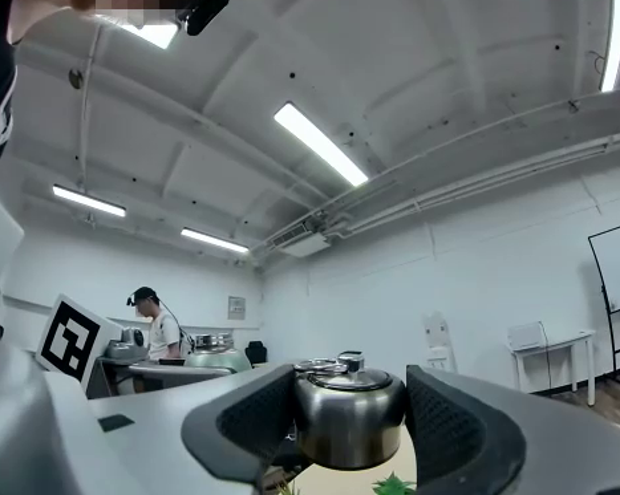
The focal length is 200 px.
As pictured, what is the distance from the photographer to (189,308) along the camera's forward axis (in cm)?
398.8

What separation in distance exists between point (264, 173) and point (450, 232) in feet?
9.005

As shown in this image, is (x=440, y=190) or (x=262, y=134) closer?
(x=440, y=190)

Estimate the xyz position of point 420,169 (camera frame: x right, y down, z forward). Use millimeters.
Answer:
(1678, -1284, 2782)

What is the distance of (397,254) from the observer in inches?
113.04

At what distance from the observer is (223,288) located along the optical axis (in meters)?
4.644

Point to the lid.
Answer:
[349,380]

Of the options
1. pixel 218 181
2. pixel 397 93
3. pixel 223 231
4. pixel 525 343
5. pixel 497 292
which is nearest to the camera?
pixel 525 343

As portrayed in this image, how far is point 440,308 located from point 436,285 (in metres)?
0.312

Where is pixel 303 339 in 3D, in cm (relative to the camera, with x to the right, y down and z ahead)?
(-17.5, 179.7, 375.8)

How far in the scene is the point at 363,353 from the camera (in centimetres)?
275.0

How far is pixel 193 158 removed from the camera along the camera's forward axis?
103.85 inches

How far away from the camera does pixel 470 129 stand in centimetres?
217.8

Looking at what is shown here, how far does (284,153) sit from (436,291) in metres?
2.821

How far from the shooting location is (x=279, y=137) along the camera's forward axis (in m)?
2.553

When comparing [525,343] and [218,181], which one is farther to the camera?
[218,181]

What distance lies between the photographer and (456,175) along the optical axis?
2.482 meters

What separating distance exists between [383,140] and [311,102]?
1.105 meters
